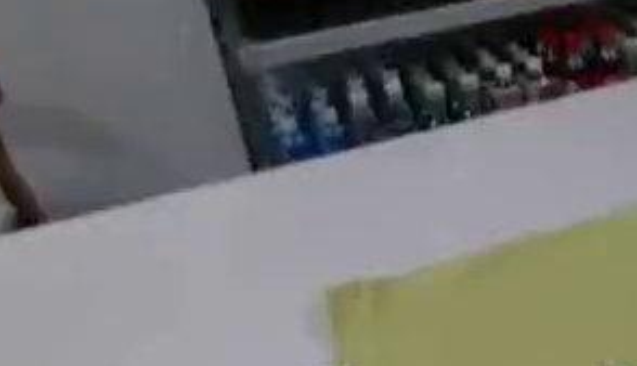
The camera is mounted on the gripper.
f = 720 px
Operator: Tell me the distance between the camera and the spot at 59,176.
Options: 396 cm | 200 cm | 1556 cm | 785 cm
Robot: 200 cm
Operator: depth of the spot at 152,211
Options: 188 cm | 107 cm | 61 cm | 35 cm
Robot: 61 cm
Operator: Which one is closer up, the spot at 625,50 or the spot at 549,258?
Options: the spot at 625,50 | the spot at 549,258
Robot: the spot at 549,258
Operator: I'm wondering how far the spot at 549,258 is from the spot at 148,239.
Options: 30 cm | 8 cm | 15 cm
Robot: 30 cm
